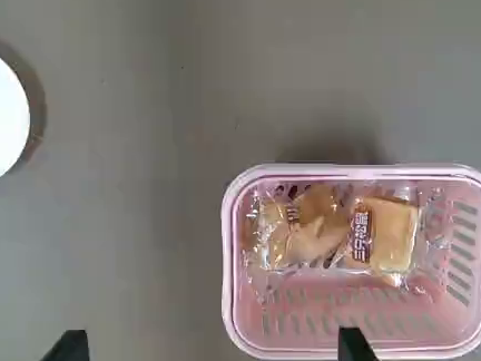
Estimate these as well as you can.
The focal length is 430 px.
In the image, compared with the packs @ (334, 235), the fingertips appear lower.
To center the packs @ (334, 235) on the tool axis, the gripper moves 4.7 inches to the right and 2.1 inches down.
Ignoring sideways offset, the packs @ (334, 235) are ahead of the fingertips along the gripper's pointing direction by 14.2 inches.
